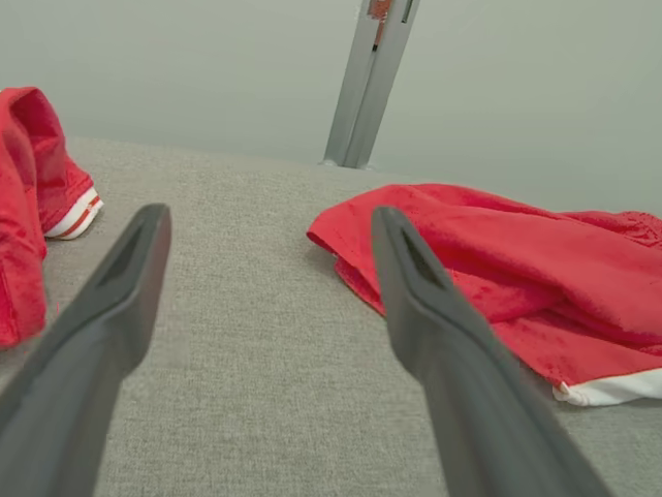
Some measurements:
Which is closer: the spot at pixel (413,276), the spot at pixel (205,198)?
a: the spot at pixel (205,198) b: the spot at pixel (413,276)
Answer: b: the spot at pixel (413,276)
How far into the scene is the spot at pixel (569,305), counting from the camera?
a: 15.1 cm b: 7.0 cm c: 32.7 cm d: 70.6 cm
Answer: c: 32.7 cm
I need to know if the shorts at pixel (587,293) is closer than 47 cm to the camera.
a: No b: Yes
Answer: b: Yes
